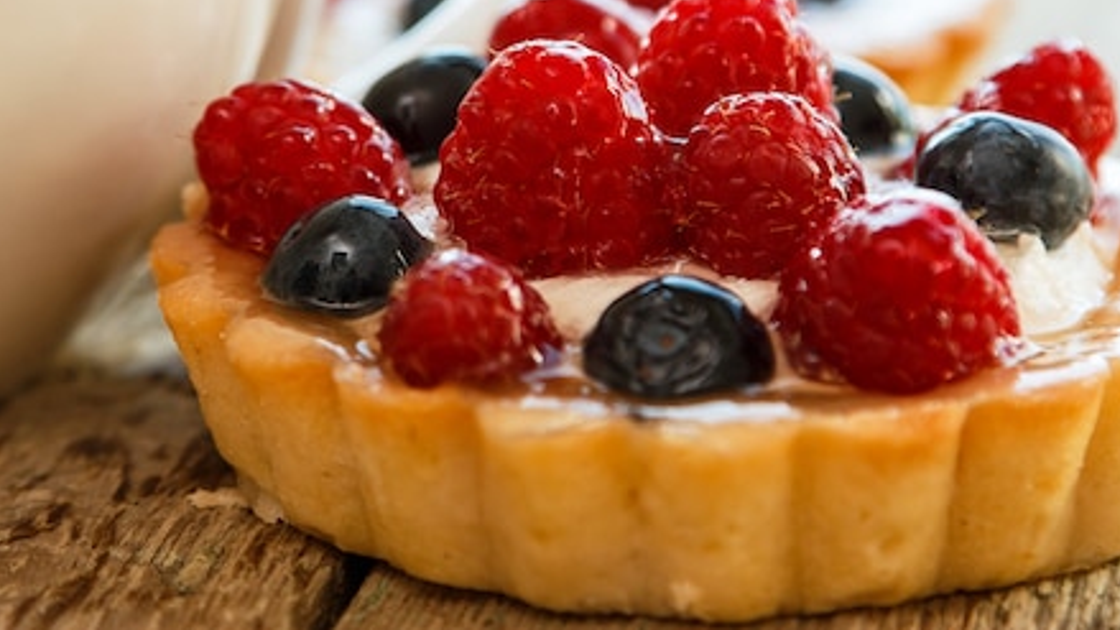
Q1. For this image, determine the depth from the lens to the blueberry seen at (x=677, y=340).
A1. 29.2 cm

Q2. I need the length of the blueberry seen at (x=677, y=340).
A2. 1.5 cm

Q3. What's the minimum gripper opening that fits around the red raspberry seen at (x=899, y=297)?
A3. 1.8 cm

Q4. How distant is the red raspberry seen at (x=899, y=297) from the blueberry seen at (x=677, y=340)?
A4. 1.8 cm

